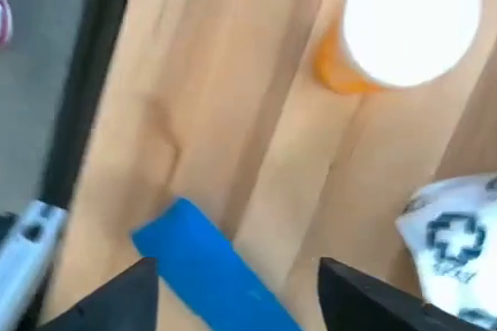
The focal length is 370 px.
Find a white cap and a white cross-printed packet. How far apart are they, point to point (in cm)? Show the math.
White cap: pixel (406, 36), depth ~ 12.4 cm
White cross-printed packet: pixel (483, 223), depth ~ 15.3 cm
Gap across the image ~ 8.0 cm
Depth gap = 15.3 - 12.4 = 2.9 cm
Total distance = sqrt(gap across the image**2 + depth gap**2) = sqrt(8.0**2 + 2.9**2) = 8.5 cm
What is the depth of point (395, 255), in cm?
20.3
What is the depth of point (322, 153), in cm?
19.6
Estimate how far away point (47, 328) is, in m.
0.07
